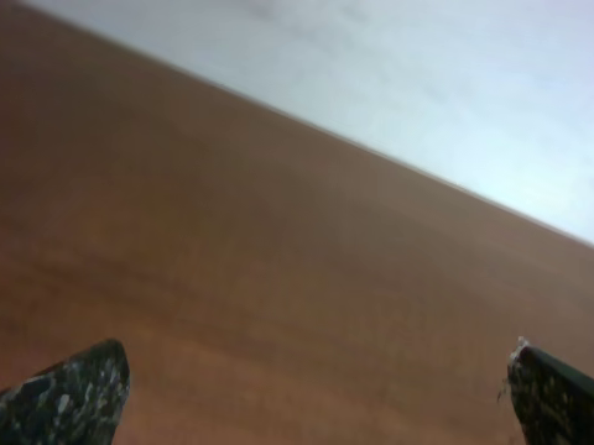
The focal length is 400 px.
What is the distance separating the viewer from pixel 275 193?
46.7cm

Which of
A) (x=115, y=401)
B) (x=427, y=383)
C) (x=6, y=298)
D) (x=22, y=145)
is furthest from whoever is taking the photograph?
(x=22, y=145)

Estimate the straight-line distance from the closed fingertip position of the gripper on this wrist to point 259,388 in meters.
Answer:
0.212

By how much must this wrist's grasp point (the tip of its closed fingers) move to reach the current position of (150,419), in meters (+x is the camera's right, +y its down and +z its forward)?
(-0.096, 0.087, 0.156)

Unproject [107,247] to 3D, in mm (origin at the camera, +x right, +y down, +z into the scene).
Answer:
(-152, 20, 336)

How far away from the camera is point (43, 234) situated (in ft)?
1.074

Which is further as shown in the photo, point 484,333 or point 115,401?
point 484,333

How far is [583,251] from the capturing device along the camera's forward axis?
62.9 cm

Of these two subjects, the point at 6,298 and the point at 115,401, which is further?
the point at 6,298

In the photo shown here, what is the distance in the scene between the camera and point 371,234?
0.470m

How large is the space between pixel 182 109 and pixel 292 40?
0.611ft

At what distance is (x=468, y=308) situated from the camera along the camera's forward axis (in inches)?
16.76

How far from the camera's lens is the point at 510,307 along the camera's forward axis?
1.485ft

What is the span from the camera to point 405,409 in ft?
1.015

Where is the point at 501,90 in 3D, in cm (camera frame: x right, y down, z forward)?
(29.3, -18.9, 55.0)

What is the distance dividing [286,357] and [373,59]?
0.439 m

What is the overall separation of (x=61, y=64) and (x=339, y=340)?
1.570ft

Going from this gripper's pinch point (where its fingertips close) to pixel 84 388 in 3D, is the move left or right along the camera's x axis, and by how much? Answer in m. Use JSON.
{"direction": "left", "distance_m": 0.048}

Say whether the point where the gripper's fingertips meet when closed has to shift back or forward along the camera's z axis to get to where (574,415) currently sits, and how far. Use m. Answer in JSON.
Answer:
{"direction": "back", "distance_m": 0.024}

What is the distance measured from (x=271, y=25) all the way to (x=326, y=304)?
1.359 feet

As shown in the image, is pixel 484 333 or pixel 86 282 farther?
pixel 484 333

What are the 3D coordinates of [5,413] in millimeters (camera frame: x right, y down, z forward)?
(-44, 29, 63)

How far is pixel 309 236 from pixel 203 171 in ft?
0.458

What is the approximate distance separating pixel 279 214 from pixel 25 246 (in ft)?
0.738

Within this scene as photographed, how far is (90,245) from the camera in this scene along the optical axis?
33.3cm

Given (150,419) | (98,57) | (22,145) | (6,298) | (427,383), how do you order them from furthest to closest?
1. (98,57)
2. (22,145)
3. (427,383)
4. (6,298)
5. (150,419)

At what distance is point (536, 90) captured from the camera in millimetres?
539
